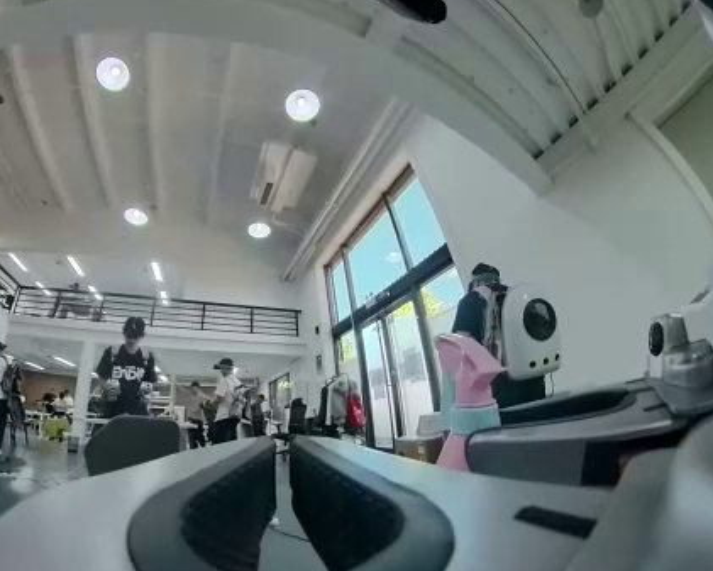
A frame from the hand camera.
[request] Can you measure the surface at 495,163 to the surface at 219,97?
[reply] 4.77m
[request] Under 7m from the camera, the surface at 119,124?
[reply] yep
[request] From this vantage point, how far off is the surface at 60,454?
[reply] 1.89m
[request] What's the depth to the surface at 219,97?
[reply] 3.90m
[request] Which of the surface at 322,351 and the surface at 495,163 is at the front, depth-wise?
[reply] the surface at 495,163
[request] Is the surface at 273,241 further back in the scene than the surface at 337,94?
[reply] yep
